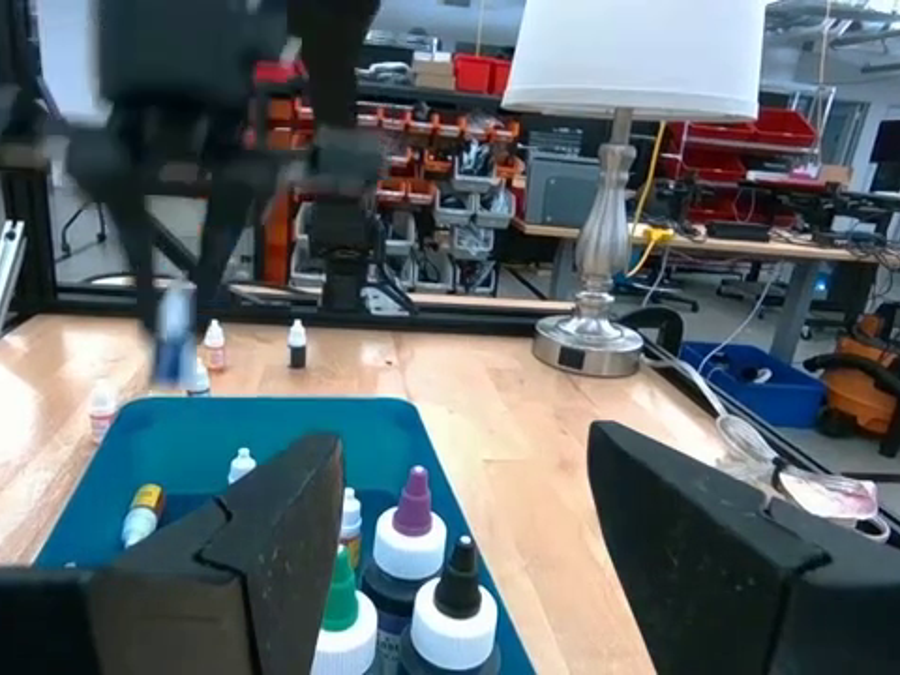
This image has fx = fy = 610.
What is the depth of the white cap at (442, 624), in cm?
19.1
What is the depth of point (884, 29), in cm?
424.1
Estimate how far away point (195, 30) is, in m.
0.23
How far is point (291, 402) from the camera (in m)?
0.40
